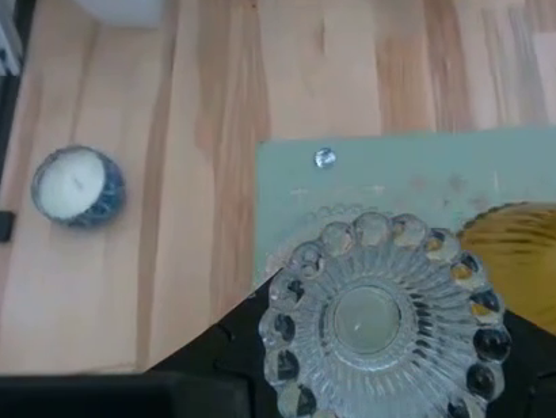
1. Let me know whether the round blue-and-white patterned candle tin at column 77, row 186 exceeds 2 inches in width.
Yep.
